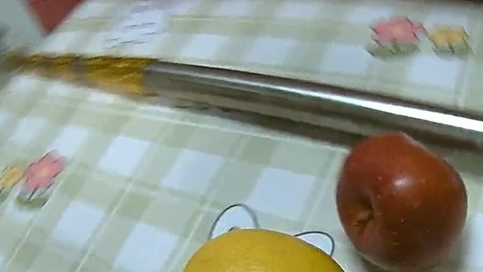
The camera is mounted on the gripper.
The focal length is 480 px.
If arms enter from the left and right edges of the photo and the nearer arm always does the grasp, should the left arm take the red apple? no
Someone directly behind the camera, looking where it looks, wants to face the red apple. Should they turn right or left? right
